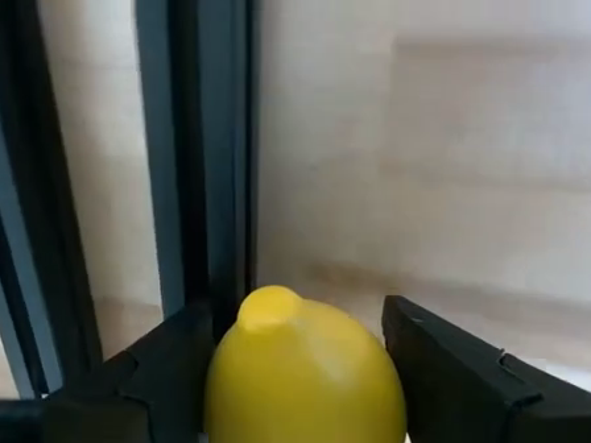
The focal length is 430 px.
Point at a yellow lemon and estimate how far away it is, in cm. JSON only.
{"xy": [305, 409], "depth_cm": 7.4}
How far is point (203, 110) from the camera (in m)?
0.087
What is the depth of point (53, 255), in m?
0.121
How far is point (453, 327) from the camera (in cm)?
8.5
